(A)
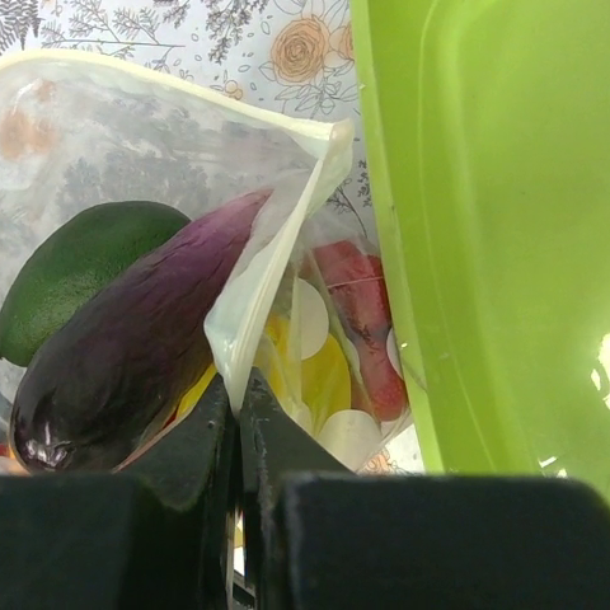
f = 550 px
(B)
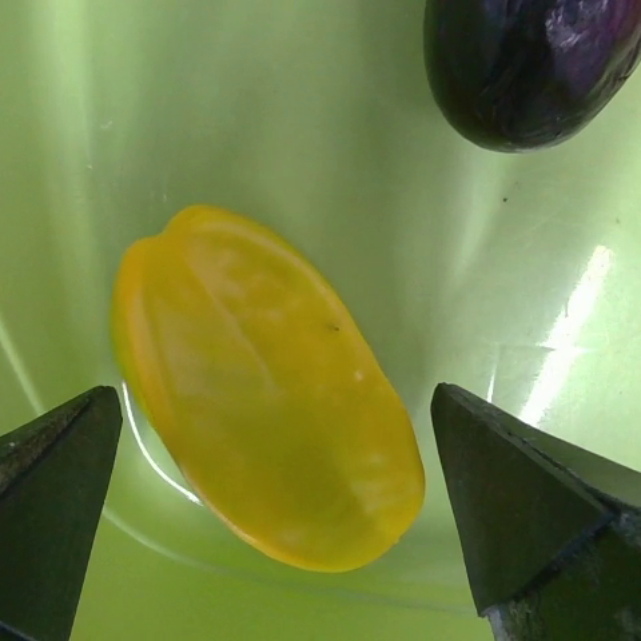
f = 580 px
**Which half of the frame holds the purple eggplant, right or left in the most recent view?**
Right

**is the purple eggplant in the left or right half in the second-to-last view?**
Left

